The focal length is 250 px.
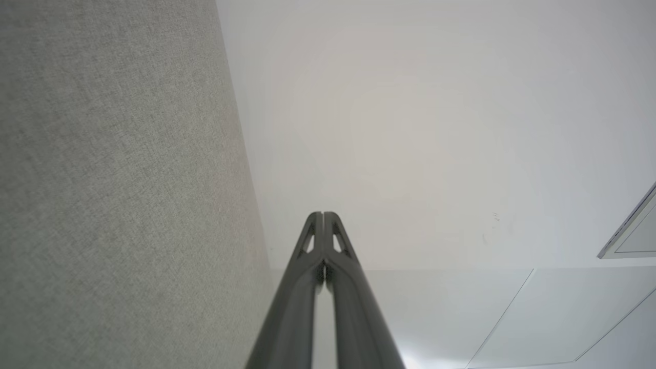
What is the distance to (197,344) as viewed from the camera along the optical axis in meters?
0.249

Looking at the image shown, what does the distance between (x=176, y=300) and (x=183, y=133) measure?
0.149 metres

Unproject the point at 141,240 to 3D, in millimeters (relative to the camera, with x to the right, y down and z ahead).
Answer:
(-136, 47, 178)

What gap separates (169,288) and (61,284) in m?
0.092

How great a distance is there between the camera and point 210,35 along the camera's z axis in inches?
11.81

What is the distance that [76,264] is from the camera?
133mm

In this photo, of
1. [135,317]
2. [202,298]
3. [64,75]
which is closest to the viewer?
[64,75]

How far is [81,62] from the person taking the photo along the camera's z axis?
13.5cm

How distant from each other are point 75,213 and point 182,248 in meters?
0.104

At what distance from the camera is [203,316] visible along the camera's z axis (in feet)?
0.856

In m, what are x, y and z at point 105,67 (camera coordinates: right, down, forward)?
(-0.139, -0.067, 0.150)

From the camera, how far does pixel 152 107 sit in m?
0.191

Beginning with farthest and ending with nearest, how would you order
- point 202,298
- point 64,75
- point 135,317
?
1. point 202,298
2. point 135,317
3. point 64,75

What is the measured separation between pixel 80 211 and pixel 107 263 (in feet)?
0.125

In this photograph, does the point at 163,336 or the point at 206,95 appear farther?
the point at 206,95

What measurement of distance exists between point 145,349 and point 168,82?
0.213m

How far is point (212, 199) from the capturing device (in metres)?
0.285

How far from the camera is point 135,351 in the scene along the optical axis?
17.3 centimetres

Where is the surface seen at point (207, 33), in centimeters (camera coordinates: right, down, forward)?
(-14.2, -16.7, 29.1)

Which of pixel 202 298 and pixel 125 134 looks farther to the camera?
pixel 202 298

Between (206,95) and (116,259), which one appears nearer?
(116,259)

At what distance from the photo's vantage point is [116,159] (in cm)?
15.9

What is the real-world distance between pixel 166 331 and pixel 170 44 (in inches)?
9.69
